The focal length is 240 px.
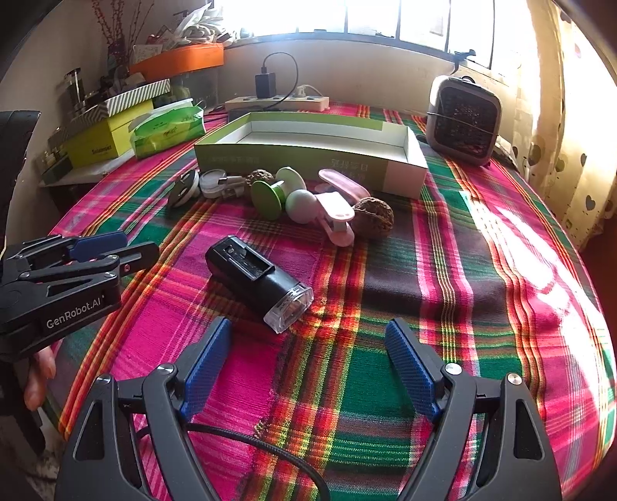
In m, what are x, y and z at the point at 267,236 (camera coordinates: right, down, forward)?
(-0.029, -0.016, 0.171)

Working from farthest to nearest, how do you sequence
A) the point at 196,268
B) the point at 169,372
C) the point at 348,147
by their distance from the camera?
the point at 348,147 > the point at 196,268 > the point at 169,372

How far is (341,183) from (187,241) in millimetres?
128

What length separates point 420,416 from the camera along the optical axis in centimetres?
8.6

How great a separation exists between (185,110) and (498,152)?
639 mm

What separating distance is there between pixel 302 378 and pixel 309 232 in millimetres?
105

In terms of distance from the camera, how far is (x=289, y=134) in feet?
1.055

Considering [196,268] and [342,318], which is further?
[196,268]

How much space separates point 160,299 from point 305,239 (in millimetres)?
109

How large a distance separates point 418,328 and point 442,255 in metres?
0.070

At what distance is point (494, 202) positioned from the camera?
0.719 feet

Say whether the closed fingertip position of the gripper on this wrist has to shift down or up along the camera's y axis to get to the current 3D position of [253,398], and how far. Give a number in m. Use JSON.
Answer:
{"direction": "down", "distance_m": 0.030}

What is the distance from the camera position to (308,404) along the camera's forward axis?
95mm

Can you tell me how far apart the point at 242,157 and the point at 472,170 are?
32.4 cm

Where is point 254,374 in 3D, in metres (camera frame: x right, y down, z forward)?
(-0.026, 0.057, 0.105)

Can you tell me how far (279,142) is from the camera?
0.300 m

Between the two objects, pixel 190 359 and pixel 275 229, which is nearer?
pixel 190 359

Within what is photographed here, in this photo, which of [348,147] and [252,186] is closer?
[252,186]

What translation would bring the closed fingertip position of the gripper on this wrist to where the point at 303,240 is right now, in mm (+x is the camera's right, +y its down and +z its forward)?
(-4, -49, 39)

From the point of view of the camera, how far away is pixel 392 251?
0.161 meters

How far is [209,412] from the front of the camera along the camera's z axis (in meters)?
0.089

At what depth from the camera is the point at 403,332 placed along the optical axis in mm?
96

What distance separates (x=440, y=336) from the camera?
0.116 meters

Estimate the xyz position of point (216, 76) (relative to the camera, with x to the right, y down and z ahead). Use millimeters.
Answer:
(-275, -557, 529)

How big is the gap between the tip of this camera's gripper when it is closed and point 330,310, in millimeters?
14

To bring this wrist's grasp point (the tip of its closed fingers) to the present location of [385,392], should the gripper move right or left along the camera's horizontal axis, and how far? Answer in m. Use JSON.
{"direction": "right", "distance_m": 0.037}

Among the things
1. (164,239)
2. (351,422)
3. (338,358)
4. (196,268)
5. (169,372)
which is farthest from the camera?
(164,239)
